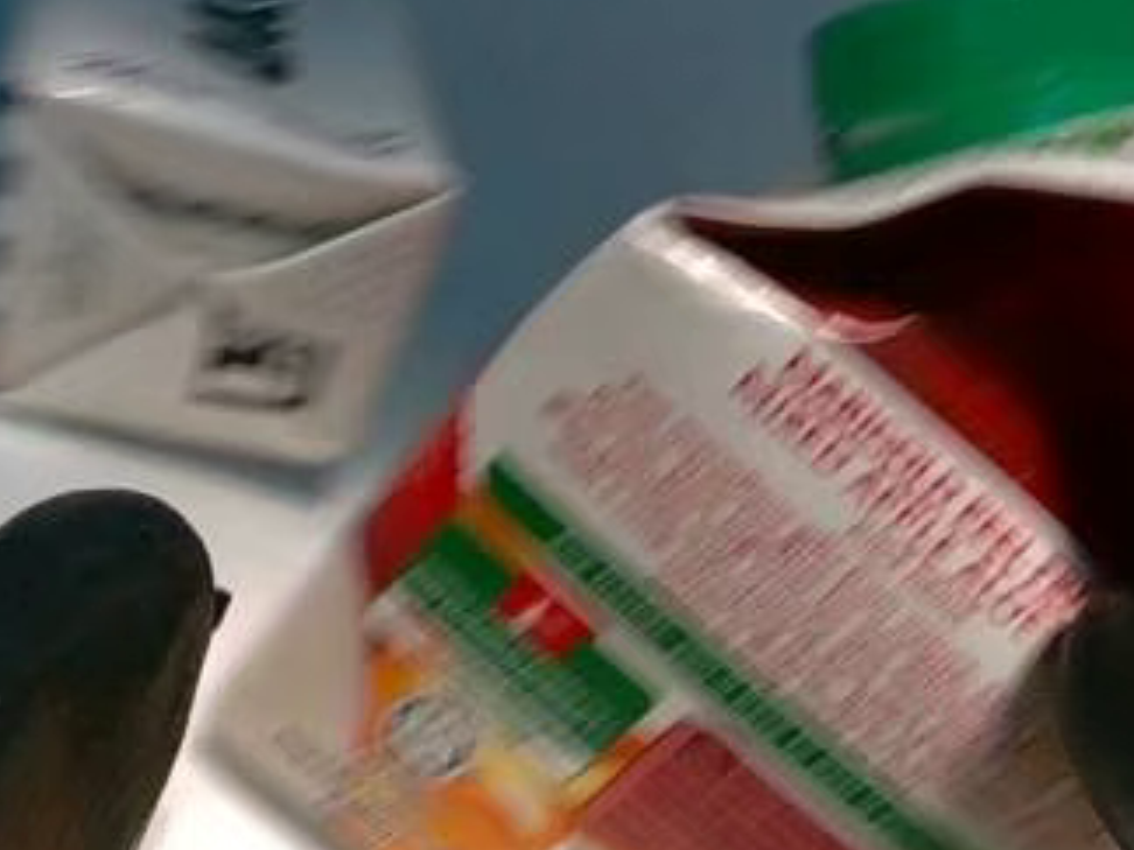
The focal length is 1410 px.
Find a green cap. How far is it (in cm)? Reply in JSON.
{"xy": [946, 68], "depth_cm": 10.2}
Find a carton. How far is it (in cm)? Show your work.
Pixel: (218, 208)
Opposite edges: (4, 77), (450, 169)
Size in pixels = √((450 - 4)² + (169 - 77)²) = 455 px
Actual size ≈ 4.2 cm
Depth = focal length × actual size / size in pixels = 1410 × 4.2 / 455 = 13.0 cm
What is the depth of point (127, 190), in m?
0.127
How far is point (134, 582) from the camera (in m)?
0.085
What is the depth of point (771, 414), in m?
0.104
